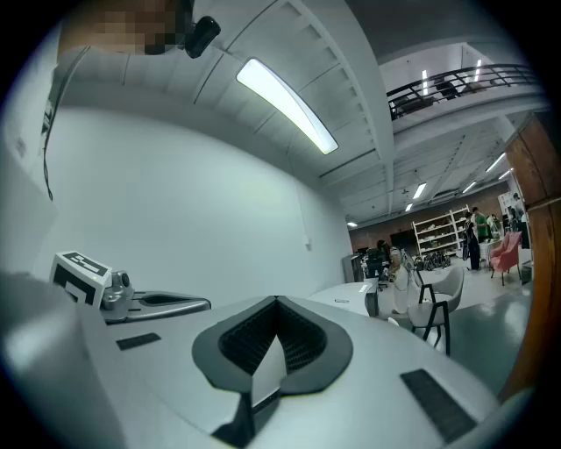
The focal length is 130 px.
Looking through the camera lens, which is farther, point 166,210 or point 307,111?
point 307,111

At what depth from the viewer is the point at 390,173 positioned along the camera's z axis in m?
2.07

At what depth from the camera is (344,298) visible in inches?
39.66

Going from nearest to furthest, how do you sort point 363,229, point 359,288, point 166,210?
1. point 166,210
2. point 359,288
3. point 363,229

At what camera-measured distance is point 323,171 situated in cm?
227.4

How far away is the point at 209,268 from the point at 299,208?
3.839 ft

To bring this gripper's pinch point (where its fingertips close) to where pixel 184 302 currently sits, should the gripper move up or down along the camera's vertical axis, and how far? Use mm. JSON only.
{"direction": "down", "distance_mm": 38}

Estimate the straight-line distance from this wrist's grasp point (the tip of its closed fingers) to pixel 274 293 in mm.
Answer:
972

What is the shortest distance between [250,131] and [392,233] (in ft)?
18.98

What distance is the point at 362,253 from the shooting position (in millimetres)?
4813

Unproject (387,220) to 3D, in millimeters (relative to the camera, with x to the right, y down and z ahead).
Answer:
(4381, -379, 4441)

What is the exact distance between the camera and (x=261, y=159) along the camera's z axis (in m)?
1.28

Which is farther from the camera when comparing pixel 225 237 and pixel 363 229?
pixel 363 229

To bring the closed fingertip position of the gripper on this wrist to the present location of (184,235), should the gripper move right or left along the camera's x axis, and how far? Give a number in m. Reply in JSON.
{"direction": "left", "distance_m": 0.502}

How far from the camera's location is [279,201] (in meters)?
1.31

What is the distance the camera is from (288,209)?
1.39 metres

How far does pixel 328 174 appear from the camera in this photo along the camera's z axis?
2343 millimetres

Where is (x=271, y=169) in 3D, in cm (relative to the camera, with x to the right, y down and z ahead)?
(-7.1, -64.9, 135.2)

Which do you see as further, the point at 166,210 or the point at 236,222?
the point at 236,222

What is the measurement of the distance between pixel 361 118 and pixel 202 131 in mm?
1781

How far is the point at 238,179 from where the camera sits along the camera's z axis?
100.9 cm

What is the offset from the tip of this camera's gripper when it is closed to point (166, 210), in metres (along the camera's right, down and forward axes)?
(-0.590, -0.161, 0.483)

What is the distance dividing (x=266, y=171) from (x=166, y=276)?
1217mm

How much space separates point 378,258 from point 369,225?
1.81 metres

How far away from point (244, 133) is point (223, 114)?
0.985 feet

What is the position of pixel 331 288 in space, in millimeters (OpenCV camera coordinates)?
(629, 679, 1415)

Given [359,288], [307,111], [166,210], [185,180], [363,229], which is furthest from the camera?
[363,229]
